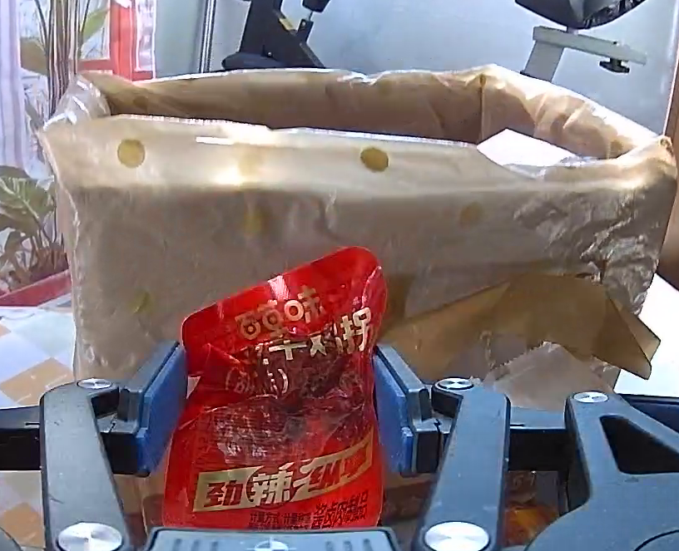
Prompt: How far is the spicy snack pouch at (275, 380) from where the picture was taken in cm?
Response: 14.4 cm.

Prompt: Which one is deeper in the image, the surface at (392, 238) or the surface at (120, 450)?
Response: The surface at (392, 238).

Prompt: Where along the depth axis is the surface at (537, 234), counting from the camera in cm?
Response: 26.4 cm.

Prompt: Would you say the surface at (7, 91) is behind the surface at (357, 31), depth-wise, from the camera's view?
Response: No.

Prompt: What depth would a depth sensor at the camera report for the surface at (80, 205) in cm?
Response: 20.8 cm.

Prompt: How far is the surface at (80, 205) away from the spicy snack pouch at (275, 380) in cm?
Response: 11.2 cm.

